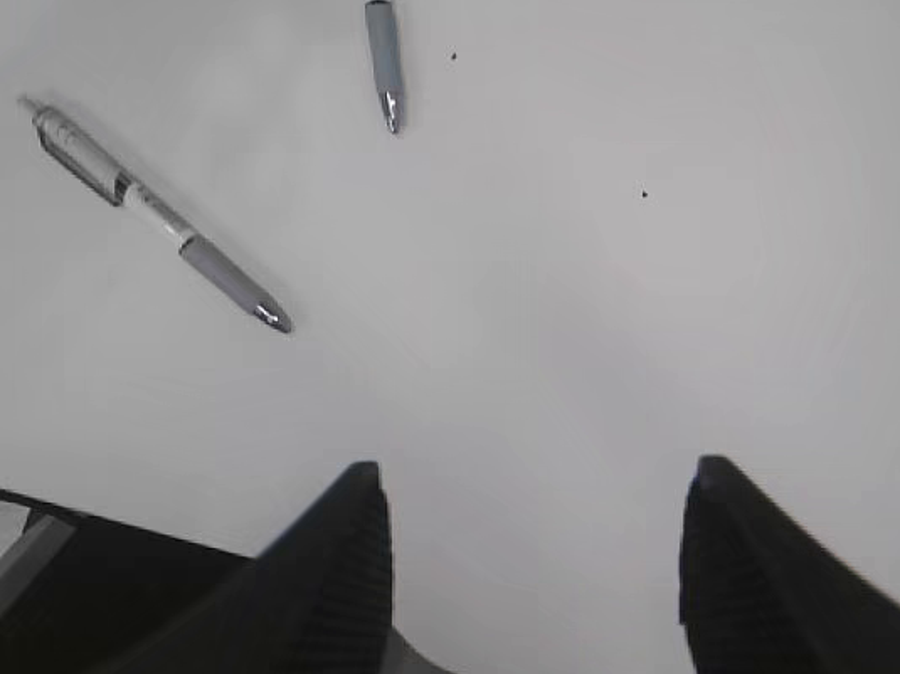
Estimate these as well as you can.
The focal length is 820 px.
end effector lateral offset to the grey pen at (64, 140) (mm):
left: 195
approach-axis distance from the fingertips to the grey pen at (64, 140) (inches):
10.2
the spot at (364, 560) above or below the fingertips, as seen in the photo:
below
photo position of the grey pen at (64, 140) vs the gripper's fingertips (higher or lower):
higher
